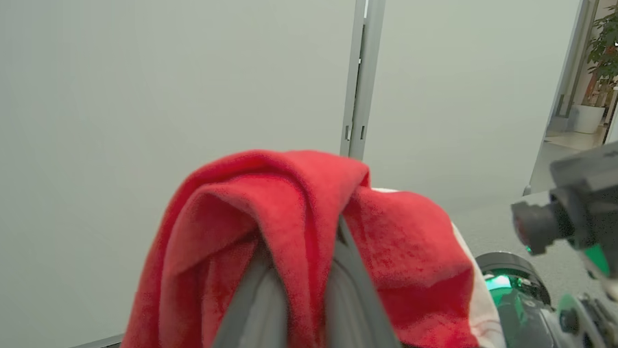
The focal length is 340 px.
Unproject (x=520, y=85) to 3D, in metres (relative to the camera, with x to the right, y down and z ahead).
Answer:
(0.721, -0.303, 1.162)

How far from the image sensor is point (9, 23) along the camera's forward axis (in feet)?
1.422

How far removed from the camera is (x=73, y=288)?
586 millimetres

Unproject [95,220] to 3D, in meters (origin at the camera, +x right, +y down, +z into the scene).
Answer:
(-0.378, 0.083, 0.576)

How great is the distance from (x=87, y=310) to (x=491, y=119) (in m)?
1.236

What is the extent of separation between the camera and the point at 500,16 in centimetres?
100.2

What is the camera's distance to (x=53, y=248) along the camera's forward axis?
0.552 meters

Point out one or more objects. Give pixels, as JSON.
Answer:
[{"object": "red cloth", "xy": [301, 296]}]

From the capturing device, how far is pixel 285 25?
2.173 feet

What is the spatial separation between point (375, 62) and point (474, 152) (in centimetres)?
54.8

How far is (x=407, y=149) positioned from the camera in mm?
963

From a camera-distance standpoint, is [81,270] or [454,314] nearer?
[454,314]

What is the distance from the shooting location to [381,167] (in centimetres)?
92.9

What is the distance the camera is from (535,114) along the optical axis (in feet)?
4.178

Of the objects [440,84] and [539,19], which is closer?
[440,84]

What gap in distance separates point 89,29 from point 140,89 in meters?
0.112

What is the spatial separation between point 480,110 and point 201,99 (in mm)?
884

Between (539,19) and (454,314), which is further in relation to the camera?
(539,19)
